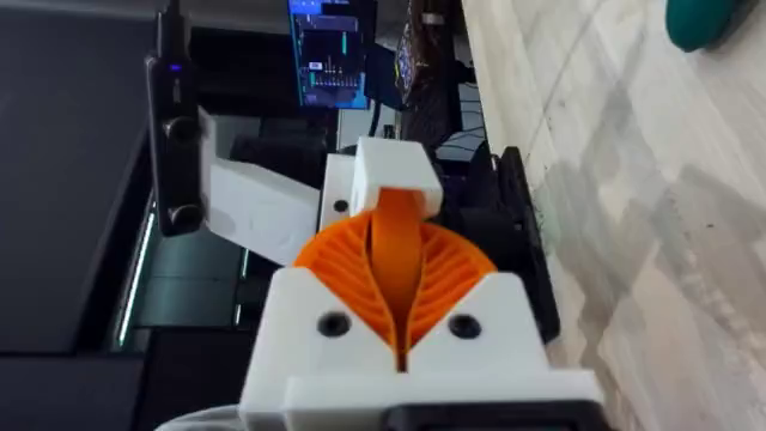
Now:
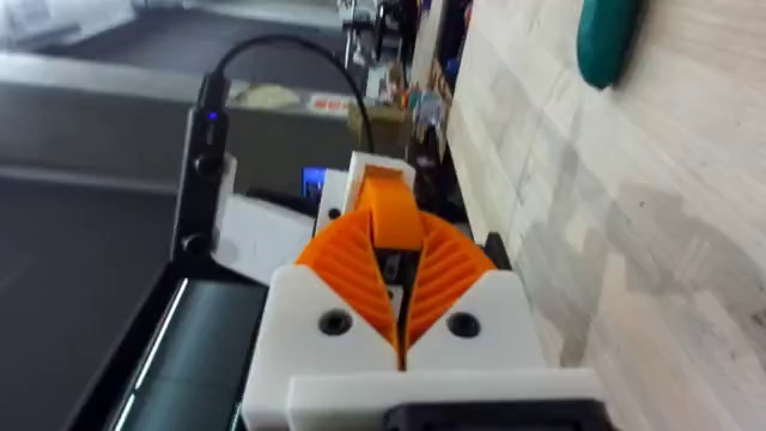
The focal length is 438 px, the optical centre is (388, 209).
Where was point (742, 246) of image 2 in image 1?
out of view
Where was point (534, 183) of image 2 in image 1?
[568, 112]
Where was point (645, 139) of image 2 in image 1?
[731, 138]
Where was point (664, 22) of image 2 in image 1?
out of view
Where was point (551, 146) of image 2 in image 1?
[596, 77]
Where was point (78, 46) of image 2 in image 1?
out of view
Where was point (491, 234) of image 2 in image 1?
[509, 147]
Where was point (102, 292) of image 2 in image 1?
[100, 142]
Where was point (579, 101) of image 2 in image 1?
[642, 30]
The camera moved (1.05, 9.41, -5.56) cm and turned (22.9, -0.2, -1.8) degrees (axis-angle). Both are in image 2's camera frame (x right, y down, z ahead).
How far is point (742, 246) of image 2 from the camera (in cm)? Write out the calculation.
Same point in image 1: out of view, so can't triangulate
Estimated depth ≈ 18.4 cm
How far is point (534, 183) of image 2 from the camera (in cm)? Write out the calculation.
Same point in image 1: (568, 112)
Lens distortion: small
Corrected for the turn = (568, 112) rotated by (-22.9, 0.2, 1.8) degrees = (569, 295)
Disparity in y = 295 - 183 = 112 px
Pixels from centre = 295 - 209 = 86 px
Depth = (focal length * move down - pixels from centre * move ahead) / disparity = (438 * 9.41 - 86 * (-5.56)) / 112 = (4121.58 - (-478.16)) / 112 = 4599.74 / 112 = 41.1 cm
